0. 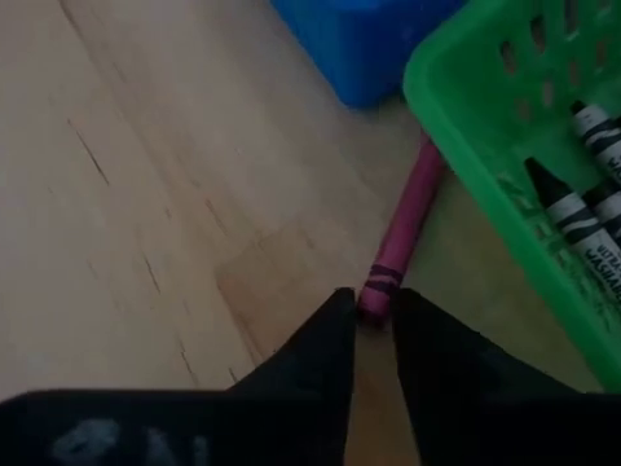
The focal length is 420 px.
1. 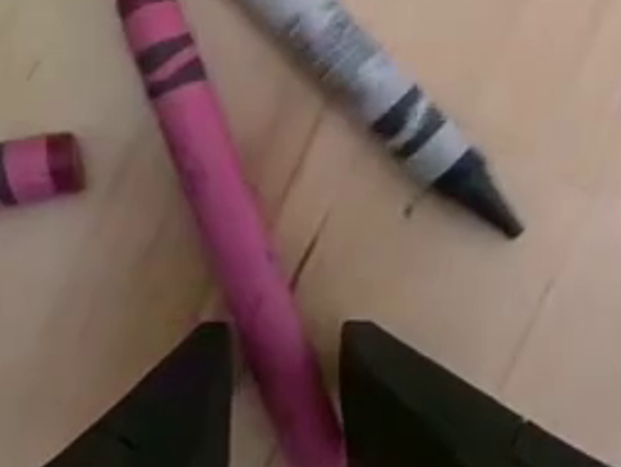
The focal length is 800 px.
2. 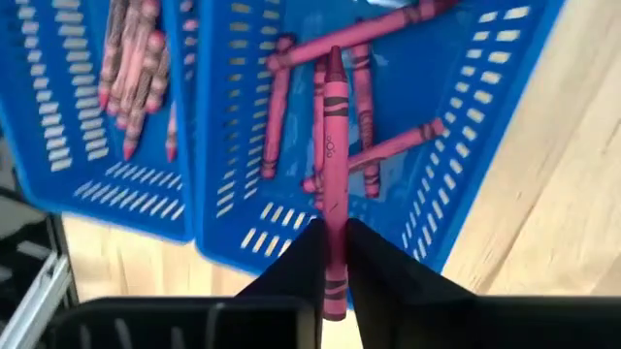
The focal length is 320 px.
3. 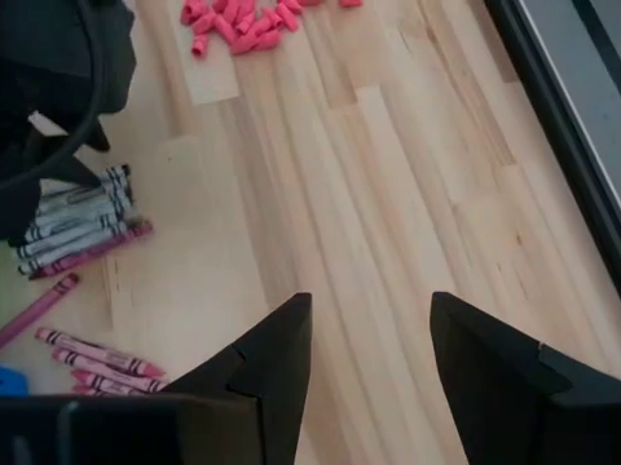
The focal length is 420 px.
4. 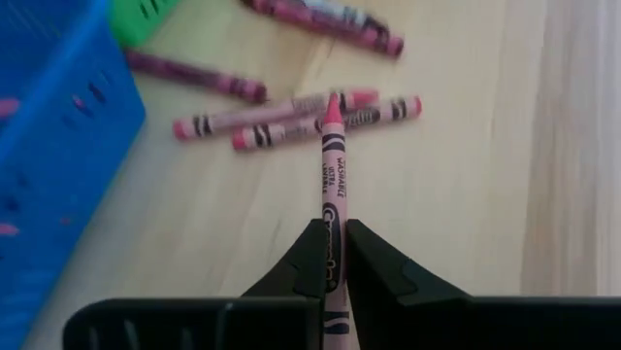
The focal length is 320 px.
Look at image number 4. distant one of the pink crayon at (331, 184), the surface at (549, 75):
the surface at (549, 75)
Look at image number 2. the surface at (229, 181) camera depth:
16 cm
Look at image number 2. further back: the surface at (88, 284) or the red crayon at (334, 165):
the surface at (88, 284)
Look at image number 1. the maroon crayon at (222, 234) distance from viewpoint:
10 cm
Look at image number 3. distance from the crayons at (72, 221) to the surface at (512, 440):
33 cm
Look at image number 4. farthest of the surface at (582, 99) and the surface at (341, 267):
the surface at (582, 99)
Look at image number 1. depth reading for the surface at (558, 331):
11 cm
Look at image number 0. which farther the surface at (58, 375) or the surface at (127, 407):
the surface at (58, 375)
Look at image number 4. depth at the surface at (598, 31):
16 cm
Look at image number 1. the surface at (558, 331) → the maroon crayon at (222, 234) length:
5 cm
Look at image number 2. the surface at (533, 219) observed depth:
16 cm
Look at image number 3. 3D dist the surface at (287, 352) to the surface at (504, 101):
38 cm
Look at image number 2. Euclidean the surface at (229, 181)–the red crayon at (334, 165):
7 cm
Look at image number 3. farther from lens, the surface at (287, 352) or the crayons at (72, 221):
the crayons at (72, 221)
